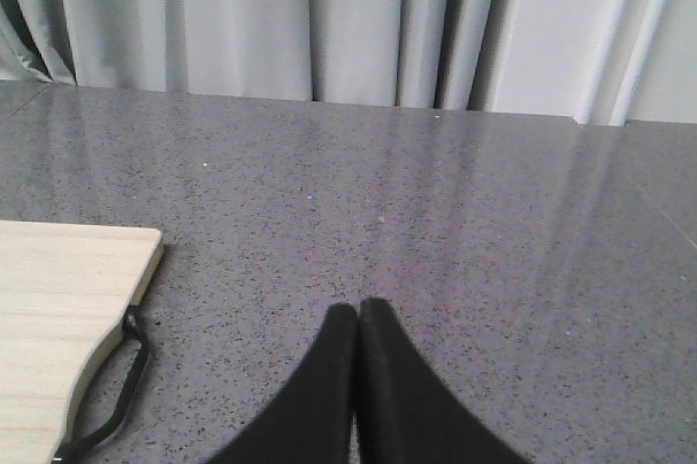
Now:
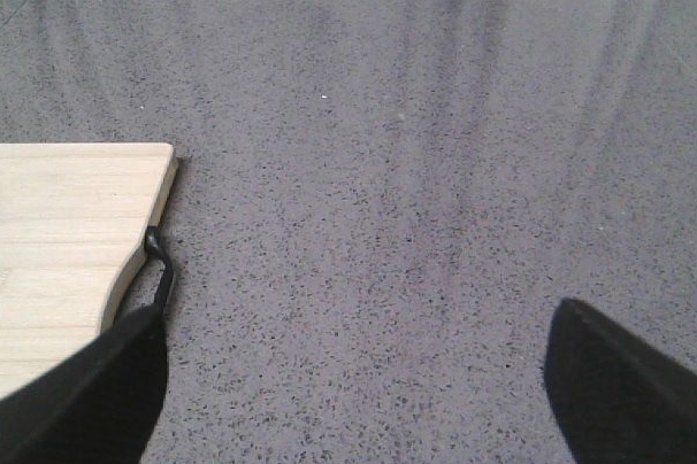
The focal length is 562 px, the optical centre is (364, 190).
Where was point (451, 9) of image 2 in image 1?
[430, 130]
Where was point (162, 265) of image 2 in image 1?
[138, 345]
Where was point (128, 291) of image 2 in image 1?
[101, 368]
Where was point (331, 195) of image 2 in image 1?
[311, 287]
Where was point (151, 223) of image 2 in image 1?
[132, 302]
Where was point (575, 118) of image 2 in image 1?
[543, 231]
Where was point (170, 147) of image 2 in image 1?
[159, 233]
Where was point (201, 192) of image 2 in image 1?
[184, 277]
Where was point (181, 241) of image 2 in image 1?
[159, 323]
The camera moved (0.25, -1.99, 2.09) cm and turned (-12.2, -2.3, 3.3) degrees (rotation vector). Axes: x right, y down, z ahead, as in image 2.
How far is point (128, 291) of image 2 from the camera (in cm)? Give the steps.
Same point in image 1: (101, 368)
Lens distortion: small
Corrected for the turn = (101, 368) rotated by (12.2, 2.3, -3.3) degrees = (146, 254)
Shift in y = 254 - 291 = -37 px
Pixels from centre = 254 - 190 = 64 px
Depth = (focal length × move down - pixels from centre × move ahead) / shift = (562 × (-1.99) - 64 × 2.09) / (-37) = (-1118.38 - 133.76) / (-37) = -1252.14 / (-37) = 33.8 cm
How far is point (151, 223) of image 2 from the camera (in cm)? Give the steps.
Same point in image 1: (132, 302)
Lens distortion: small
Corrected for the turn = (132, 302) rotated by (12.2, 2.3, -3.3) degrees = (166, 192)
Shift in y = 192 - 223 = -31 px
Pixels from centre = 192 - 190 = 2 px
Depth = (focal length × move down - pixels from centre × move ahead) / shift = (562 × (-1.99) - 2 × 2.09) / (-31) = (-1118.38 - 4.18) / (-31) = -1122.56 / (-31) = 36.2 cm
